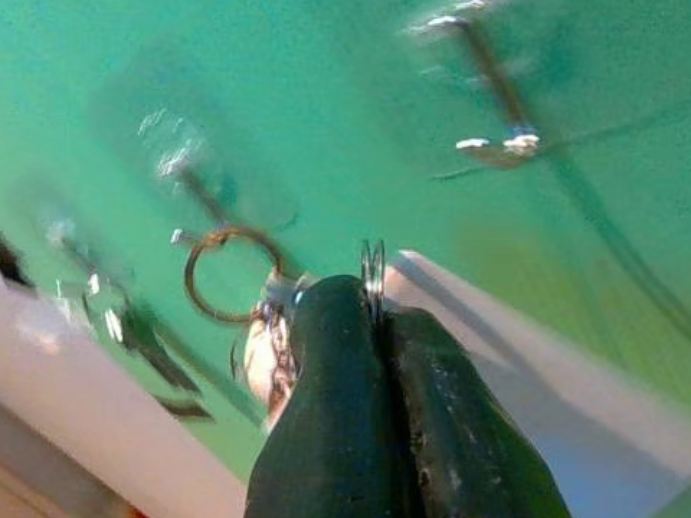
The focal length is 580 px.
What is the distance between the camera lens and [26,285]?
12.11 inches

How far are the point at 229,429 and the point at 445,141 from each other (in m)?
0.234

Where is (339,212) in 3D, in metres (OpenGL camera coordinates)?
(-0.002, 0.011, -0.141)

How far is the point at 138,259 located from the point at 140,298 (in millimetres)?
30

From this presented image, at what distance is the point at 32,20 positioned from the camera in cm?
14.9

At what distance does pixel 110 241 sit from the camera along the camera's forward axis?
21.8 centimetres

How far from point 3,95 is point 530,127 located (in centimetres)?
16.3

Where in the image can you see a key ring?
[375, 264]

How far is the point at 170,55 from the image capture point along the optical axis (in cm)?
13.4

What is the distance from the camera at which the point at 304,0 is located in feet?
0.353

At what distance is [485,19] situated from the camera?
95 millimetres

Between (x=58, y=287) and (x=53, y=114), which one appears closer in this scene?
(x=53, y=114)

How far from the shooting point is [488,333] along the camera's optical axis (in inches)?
5.45

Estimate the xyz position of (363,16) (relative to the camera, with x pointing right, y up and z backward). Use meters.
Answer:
(0.003, 0.042, -0.104)

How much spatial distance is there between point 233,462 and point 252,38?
0.282 metres

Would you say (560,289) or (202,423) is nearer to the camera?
(560,289)

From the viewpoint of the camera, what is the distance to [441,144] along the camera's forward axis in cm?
11.4

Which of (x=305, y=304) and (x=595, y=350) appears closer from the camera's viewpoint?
(x=305, y=304)
